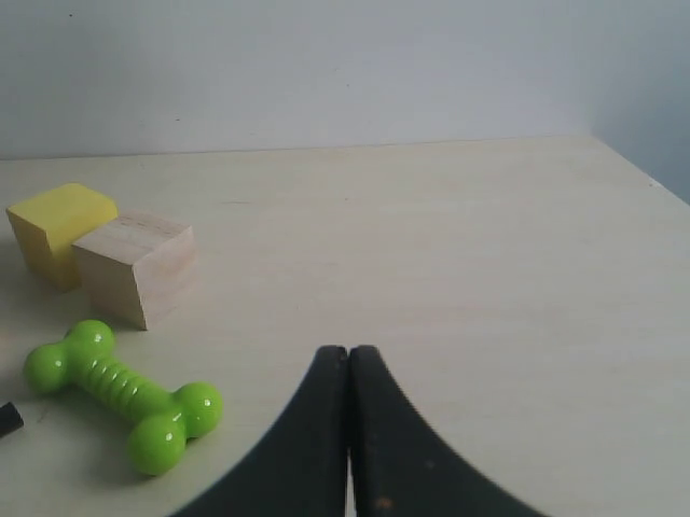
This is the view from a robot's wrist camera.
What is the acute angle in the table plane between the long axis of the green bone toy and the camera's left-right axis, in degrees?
33 degrees
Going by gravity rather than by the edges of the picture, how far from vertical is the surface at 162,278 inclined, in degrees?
3 degrees
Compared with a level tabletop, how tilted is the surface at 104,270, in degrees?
89 degrees
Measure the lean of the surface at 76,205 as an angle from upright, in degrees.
89 degrees
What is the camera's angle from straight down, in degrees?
56 degrees
